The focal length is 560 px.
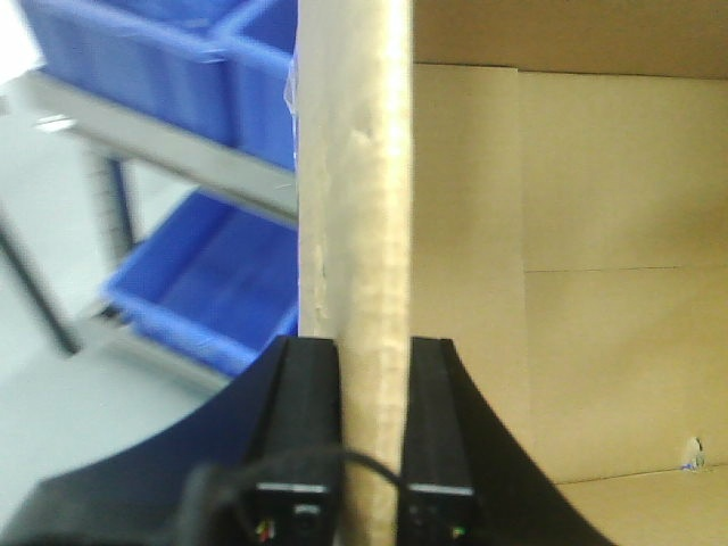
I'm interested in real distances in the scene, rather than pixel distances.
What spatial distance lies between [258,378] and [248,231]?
1060mm

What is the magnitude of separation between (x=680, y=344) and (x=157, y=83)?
0.606 metres

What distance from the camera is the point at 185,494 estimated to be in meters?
0.061

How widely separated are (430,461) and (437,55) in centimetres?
27.9

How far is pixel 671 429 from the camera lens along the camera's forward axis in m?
0.345

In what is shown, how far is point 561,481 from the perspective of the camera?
1.083 feet

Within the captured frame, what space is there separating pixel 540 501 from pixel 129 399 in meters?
1.206

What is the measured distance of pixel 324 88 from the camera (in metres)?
0.128

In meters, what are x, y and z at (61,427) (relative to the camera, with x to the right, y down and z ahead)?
(-0.575, 0.359, 1.125)

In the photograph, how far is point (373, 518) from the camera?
0.079 m

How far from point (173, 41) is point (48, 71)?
275 millimetres

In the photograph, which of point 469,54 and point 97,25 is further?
point 97,25

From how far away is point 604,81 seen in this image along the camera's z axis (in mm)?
347

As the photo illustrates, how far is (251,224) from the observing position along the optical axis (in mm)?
1156

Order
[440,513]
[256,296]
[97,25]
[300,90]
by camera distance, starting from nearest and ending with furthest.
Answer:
[440,513] → [300,90] → [97,25] → [256,296]

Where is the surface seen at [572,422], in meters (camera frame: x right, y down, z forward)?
(0.131, 0.105, 0.336)

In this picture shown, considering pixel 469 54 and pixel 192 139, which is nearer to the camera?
pixel 469 54

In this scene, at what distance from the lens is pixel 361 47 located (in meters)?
0.093

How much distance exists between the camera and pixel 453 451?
0.256 ft

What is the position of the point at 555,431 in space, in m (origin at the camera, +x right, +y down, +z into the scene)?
(0.120, 0.109, 0.332)

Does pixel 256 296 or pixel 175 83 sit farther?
pixel 256 296

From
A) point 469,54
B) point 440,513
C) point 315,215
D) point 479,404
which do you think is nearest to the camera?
point 440,513

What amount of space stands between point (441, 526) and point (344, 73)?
77 mm
